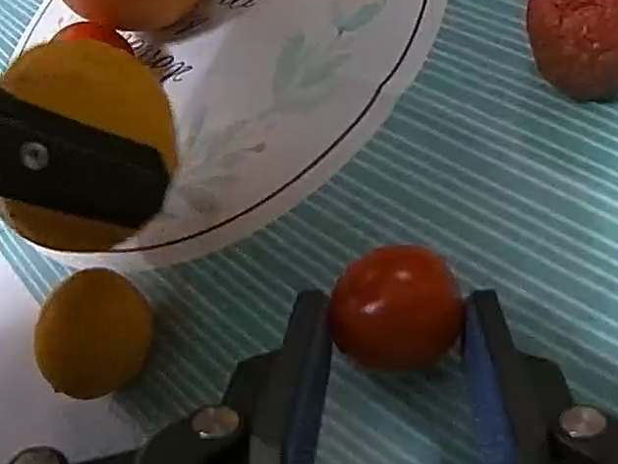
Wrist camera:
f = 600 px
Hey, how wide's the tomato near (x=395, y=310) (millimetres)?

Something like 27 millimetres.

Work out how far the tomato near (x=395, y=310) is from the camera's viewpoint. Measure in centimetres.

11.2 centimetres from the camera.

